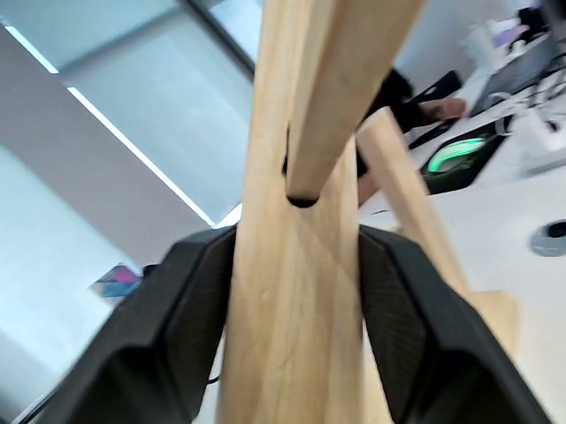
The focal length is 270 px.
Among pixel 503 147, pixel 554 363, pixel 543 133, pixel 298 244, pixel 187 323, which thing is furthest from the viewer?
pixel 503 147

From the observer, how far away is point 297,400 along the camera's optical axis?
7.3 cm

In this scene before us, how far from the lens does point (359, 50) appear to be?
0.042 m

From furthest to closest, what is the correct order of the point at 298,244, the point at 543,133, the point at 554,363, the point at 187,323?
the point at 543,133, the point at 554,363, the point at 298,244, the point at 187,323

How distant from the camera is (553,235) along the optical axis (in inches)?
11.65

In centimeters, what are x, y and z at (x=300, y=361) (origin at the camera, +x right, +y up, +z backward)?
(0.3, -3.8, -7.5)

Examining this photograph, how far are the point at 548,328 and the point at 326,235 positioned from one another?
278mm

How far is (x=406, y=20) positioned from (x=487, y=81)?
1215mm

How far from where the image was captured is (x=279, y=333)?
0.247 feet

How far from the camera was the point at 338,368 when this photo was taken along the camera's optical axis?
0.077m

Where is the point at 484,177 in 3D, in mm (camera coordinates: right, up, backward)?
(365, 86, -503)

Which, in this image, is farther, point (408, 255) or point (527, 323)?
point (527, 323)

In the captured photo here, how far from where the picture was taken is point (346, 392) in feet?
0.253

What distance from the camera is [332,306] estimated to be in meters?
0.080

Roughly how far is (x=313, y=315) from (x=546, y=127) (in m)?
0.495

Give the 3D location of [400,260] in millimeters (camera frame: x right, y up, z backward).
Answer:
(28, -9, -68)

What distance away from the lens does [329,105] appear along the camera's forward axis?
0.052m

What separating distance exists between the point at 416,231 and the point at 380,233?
14.9cm

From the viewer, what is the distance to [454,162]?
2.062ft

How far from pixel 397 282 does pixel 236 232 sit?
50 mm

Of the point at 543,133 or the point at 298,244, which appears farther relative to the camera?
the point at 543,133

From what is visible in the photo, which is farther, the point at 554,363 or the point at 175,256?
the point at 554,363

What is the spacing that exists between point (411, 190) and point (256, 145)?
0.154m
